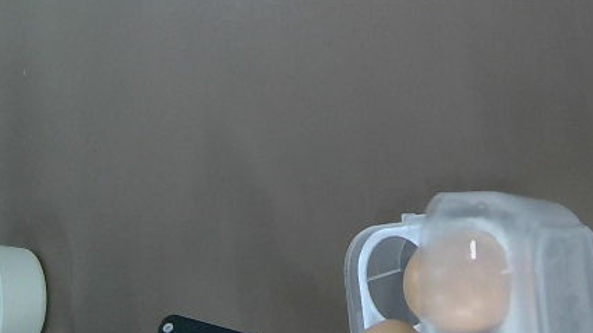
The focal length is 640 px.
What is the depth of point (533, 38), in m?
0.305
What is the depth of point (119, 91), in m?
0.571
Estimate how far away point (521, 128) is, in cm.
30.6
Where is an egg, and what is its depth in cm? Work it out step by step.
Location: (459, 284)
Endpoints: (458, 231), (458, 332)
Size in the image = 332 - 231 = 101 px
Real size ≈ 3.8 cm
Distance from the camera = focal length * real size / size in the image = 640 * 3.8 / 101 = 24.1 cm
